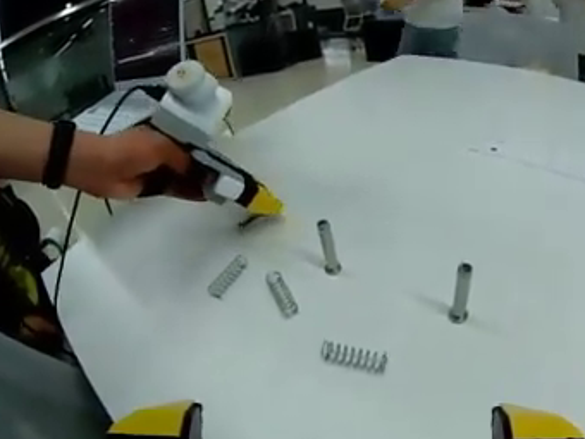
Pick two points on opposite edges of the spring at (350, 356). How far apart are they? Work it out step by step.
Actual span: about 5.3 cm
Endpoints: (322, 350), (386, 364)
Span in pixels = sqrt((386 - 322)^2 + (364 - 350)^2) = 66 px
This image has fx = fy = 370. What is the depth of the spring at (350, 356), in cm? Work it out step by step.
Depth = focal length * actual span / span in pixels = 370 * 5.3 / 66 = 29.7 cm
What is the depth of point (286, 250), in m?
0.400
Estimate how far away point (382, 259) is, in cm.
36.7
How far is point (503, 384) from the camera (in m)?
0.243
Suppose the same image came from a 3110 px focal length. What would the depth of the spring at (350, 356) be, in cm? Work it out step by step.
Depth = focal length * actual span / span in pixels = 3110 * 5.3 / 66 = 249.7 cm
